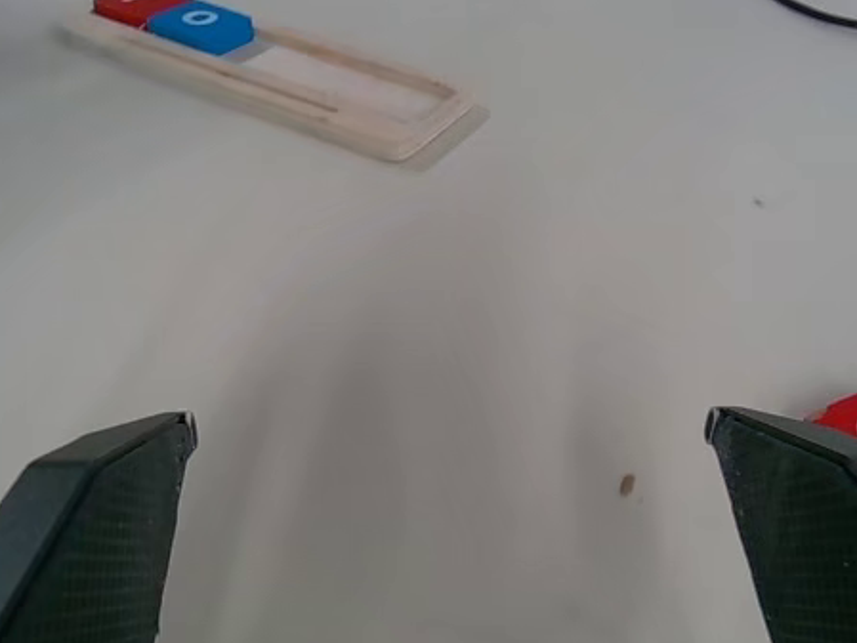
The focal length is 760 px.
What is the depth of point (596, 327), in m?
0.199
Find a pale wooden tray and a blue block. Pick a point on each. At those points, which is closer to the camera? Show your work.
Pale wooden tray: pixel (359, 121), depth ~ 26.2 cm
Blue block: pixel (203, 25), depth ~ 29.2 cm
Depths: 26.2 < 29.2
Closer to the camera: pale wooden tray
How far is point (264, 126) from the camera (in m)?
0.266
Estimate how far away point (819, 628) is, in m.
0.077
